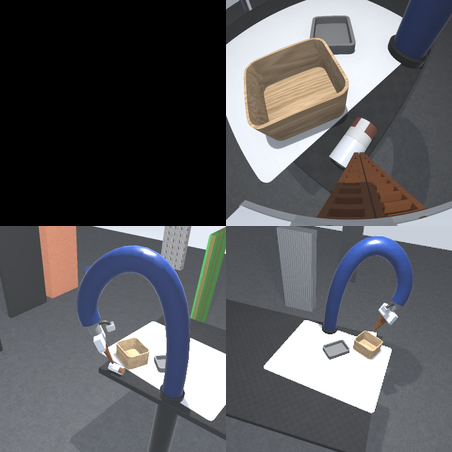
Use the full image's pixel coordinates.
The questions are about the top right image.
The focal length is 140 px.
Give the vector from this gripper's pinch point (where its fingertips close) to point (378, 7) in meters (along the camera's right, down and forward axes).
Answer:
(0.104, -0.389, 0.202)

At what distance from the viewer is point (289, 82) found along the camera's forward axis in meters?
0.209

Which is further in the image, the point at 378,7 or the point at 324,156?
the point at 378,7

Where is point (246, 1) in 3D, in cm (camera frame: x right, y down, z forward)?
(-170.1, -197.9, 143.8)

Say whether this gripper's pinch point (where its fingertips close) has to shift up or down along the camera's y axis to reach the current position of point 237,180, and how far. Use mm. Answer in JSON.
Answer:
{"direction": "down", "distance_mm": 464}

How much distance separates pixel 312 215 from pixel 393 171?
0.620m

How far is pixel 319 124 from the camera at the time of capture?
7.22 inches

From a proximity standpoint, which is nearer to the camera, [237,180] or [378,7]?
[378,7]

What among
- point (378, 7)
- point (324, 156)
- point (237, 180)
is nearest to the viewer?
point (324, 156)

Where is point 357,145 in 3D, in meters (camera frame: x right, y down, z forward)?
(0.021, 0.036, 0.149)

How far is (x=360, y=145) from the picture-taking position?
0.150 m

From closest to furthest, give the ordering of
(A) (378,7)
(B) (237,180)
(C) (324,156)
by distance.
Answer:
(C) (324,156) → (A) (378,7) → (B) (237,180)

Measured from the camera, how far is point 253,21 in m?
0.312

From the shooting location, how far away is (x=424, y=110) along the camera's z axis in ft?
3.215

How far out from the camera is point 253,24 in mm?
301

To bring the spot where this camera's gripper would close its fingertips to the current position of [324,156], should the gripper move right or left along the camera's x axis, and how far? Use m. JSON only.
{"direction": "left", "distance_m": 0.040}

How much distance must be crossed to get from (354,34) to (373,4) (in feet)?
0.737

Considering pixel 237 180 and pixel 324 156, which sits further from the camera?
pixel 237 180

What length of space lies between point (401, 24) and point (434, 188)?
111.7cm

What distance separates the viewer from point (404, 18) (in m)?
0.175

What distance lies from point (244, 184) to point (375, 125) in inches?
41.61

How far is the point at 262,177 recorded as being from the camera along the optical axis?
0.156 meters

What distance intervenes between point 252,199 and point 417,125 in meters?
1.372

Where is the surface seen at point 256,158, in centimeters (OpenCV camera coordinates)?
(-12.1, 6.6, 16.6)

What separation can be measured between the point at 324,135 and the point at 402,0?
65.3cm

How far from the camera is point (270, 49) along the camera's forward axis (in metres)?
0.246
